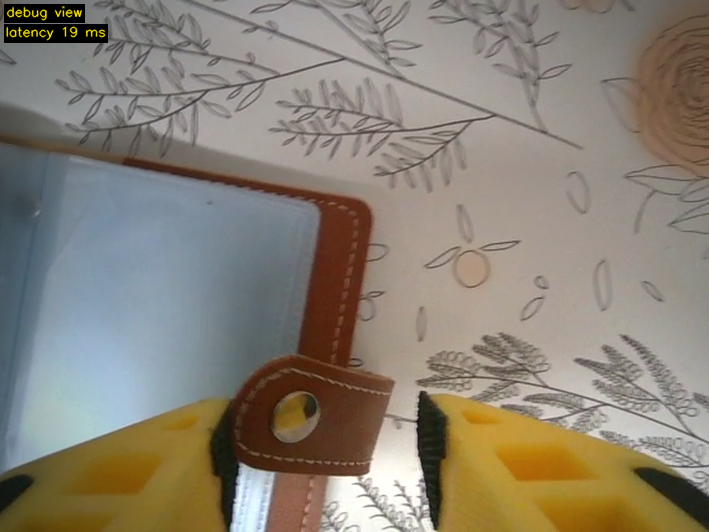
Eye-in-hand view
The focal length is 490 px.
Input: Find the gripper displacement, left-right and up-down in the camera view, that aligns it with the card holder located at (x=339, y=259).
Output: Right by 0.3cm, up by 1.9cm.
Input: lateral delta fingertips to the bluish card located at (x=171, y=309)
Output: Left by 3.5cm.
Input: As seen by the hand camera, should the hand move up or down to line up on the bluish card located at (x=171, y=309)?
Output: Up.
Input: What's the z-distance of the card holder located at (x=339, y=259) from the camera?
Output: Approx. 11.2cm.
